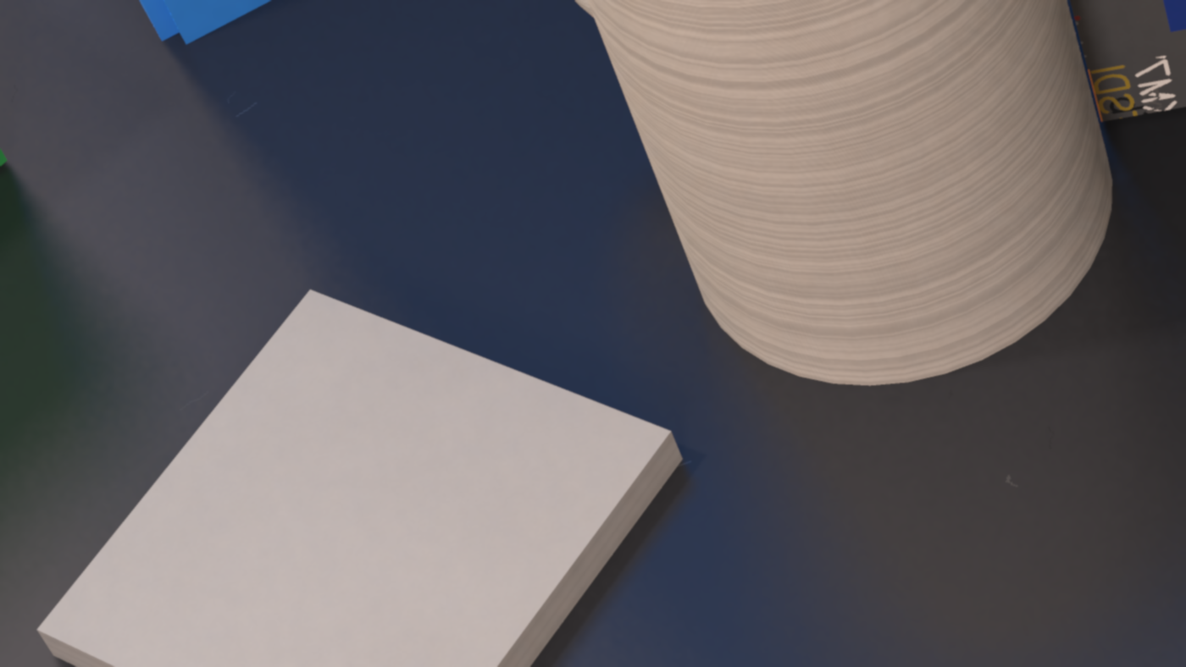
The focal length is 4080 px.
Looking through the camera, pixel (280, 101) is about 711 mm away.
Pixel (171, 632) lies at roughly 633 mm from the camera.
Relative to the camera, the tile at (367, 513) sits at a depth of 637 mm.
The z-distance from the camera to pixel (150, 19) is 730 mm.
The distance from the camera to pixel (932, 261) is 614 mm.
